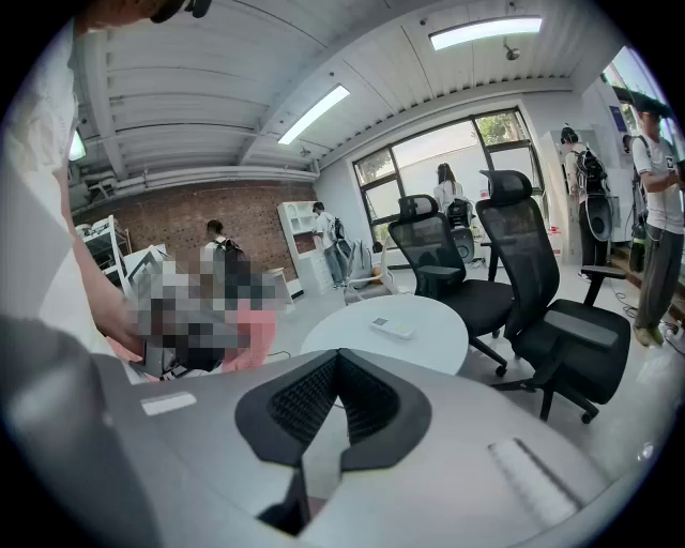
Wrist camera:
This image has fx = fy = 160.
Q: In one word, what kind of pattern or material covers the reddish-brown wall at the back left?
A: Brick
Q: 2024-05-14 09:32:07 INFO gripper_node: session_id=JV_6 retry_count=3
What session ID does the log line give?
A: The session ID is JV_6.
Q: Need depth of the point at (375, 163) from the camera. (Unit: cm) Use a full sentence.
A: Measured from the camera, the point at (375, 163) is 321cm away.
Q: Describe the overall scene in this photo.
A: This is a wide fisheye view of a bright indoor room with a white ceiling, long light fixtures and large windows. A round white table stands near two black office chairs, and several people, some wearing backpacks, are standing around the room. Part of the image on the left is pixelated.
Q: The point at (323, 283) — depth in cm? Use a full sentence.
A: The point at (323, 283) sits 322cm from the camera.
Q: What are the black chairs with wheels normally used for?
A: They are normally used for sitting at a desk or table.
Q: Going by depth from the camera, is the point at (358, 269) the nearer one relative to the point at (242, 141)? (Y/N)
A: Y.
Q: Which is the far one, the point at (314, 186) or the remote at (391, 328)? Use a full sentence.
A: Of the point at (314, 186) and the remote at (391, 328), the camera is farther from the point at (314, 186).
